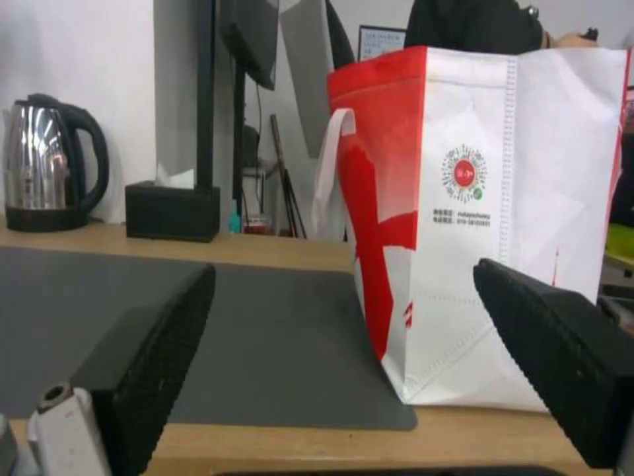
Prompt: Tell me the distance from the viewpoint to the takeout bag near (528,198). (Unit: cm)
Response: The takeout bag near (528,198) sits about 32.4 cm away.

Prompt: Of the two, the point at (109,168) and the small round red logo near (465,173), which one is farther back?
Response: The point at (109,168) is deeper.

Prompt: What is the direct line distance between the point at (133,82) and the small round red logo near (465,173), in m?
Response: Around 0.849 m.

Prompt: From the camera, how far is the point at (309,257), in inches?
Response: The point at (309,257) sits about 30.5 in away.

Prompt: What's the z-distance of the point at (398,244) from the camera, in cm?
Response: That's 34.8 cm.

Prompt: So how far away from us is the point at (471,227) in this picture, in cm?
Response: 32.9 cm.

